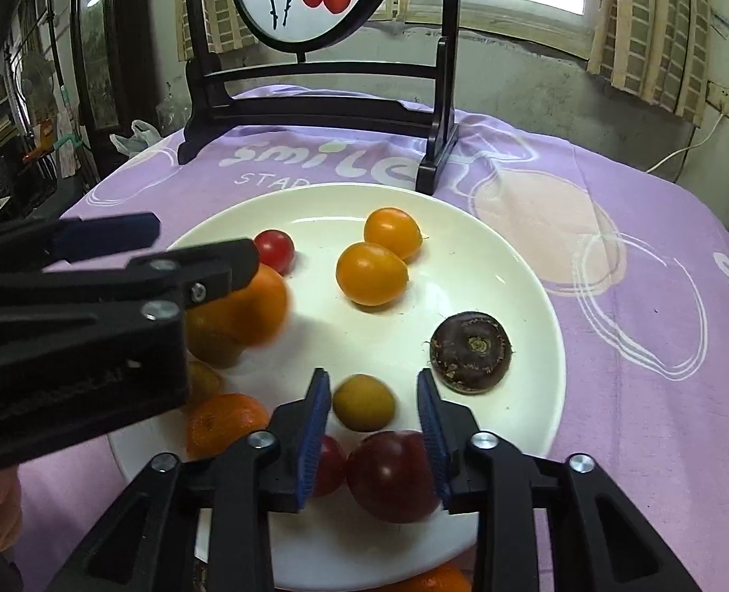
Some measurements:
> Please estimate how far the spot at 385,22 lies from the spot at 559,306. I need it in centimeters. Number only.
93.3
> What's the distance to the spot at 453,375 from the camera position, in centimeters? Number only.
15.2
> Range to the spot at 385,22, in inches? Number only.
27.6
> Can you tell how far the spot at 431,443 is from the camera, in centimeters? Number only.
8.8
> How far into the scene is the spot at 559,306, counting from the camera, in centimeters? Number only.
20.0
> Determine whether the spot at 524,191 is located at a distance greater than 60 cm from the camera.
No
